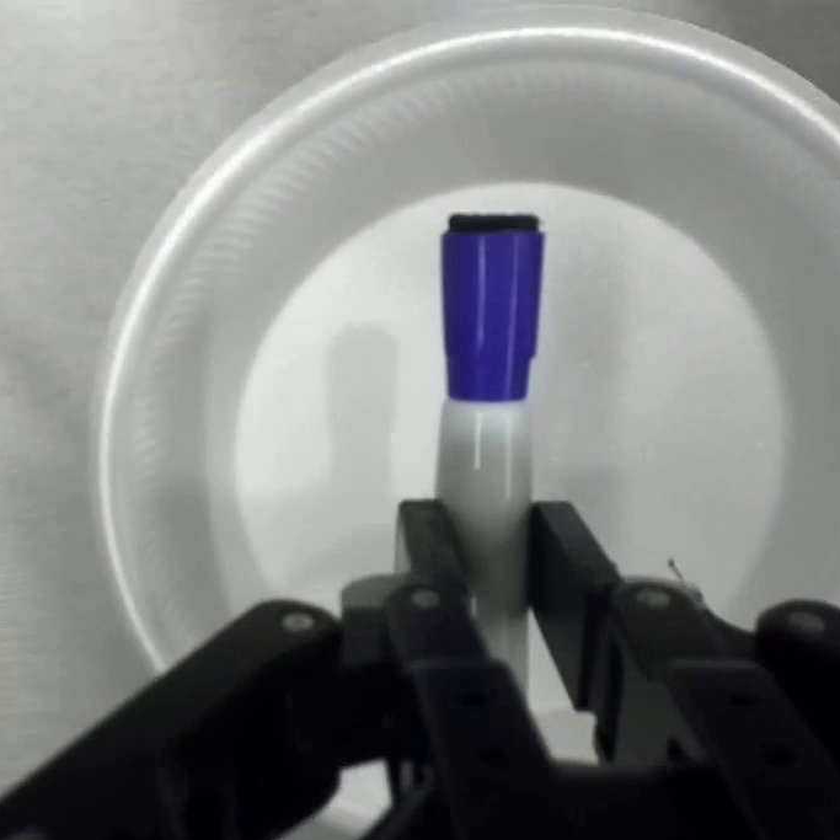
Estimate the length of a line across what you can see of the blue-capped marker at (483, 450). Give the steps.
Physical size ≈ 1.7 cm
Edge pixels: (439, 450), (530, 452)
Size in pixels = √((530 − 439)² + (452 − 450)²) = 91 px
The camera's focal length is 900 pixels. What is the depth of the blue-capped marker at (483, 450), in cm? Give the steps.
Depth = focal length × physical size ÷ size in pixels = 900 × 1.7 ÷ 91 = 16.8 cm
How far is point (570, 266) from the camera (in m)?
0.24
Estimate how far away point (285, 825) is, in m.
0.12
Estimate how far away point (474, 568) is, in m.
0.17
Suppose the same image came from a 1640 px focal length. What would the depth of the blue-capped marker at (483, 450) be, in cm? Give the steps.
Depth = focal length × physical size ÷ size in pixels = 1640 × 1.7 ÷ 91 = 30.6 cm
